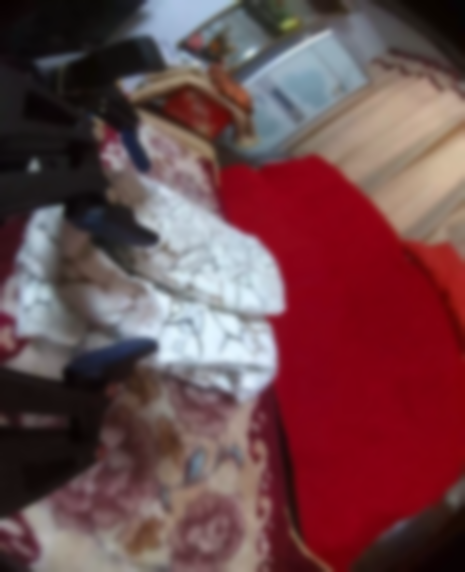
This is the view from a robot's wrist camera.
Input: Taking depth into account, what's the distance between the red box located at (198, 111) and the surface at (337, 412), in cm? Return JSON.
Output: {"value_cm": 117}
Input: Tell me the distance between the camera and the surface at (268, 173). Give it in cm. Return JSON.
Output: {"value_cm": 86}
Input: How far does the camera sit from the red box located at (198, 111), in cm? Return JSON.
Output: {"value_cm": 75}
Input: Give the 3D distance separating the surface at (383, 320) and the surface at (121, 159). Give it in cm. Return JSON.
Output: {"value_cm": 68}
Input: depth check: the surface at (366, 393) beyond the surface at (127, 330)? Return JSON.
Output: {"value": true}
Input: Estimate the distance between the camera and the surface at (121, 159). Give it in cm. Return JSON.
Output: {"value_cm": 36}
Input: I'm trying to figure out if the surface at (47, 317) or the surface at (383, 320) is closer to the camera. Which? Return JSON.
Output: {"value": "surface at (47, 317)"}
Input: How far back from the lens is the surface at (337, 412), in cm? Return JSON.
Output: {"value_cm": 34}
